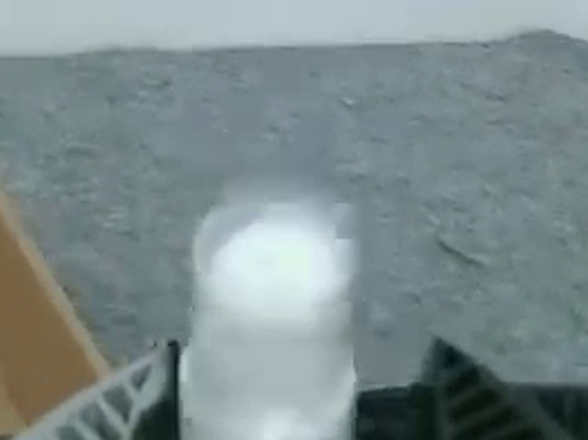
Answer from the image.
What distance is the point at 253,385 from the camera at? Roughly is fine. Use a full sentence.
The range from the camera to the point at 253,385 is 5 in.

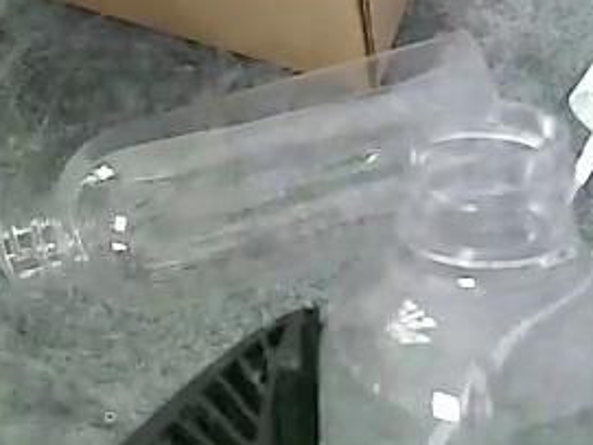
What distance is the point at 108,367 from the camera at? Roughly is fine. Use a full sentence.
The range from the camera to the point at 108,367 is 10 in.

